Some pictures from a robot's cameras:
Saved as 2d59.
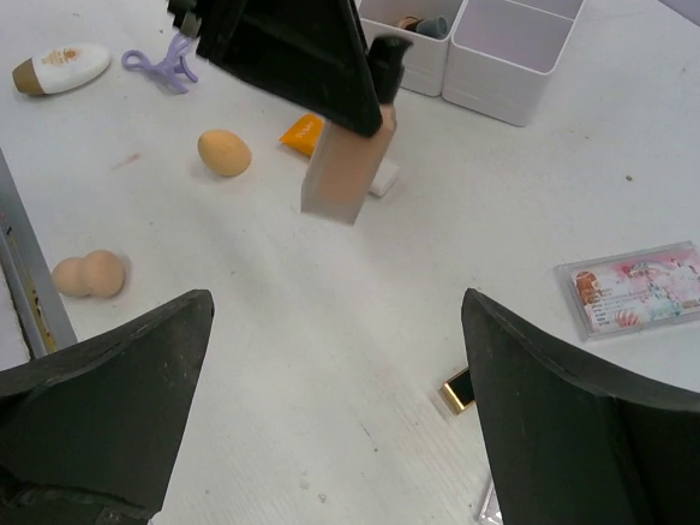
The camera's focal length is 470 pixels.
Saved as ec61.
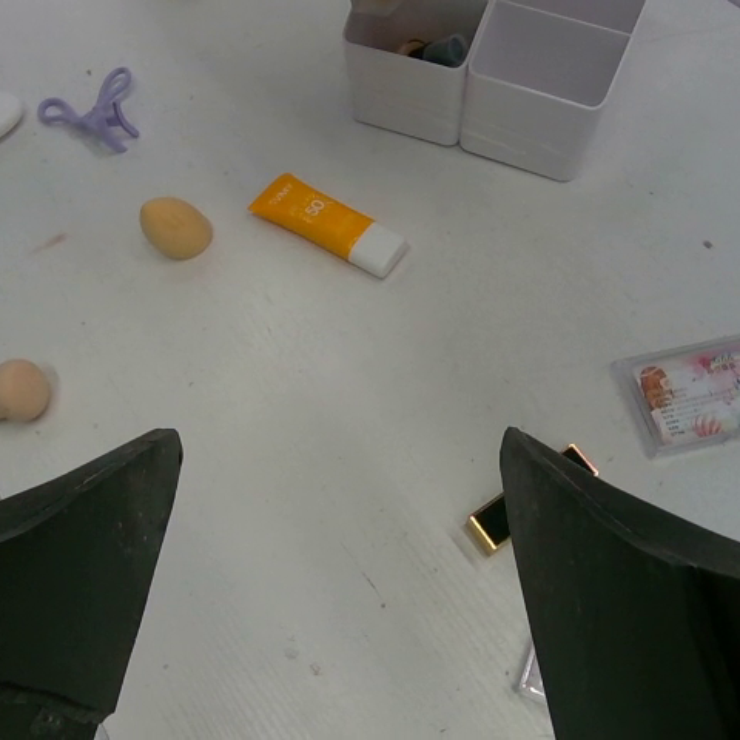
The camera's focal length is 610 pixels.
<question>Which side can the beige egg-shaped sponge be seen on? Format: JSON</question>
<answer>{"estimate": "left"}</answer>
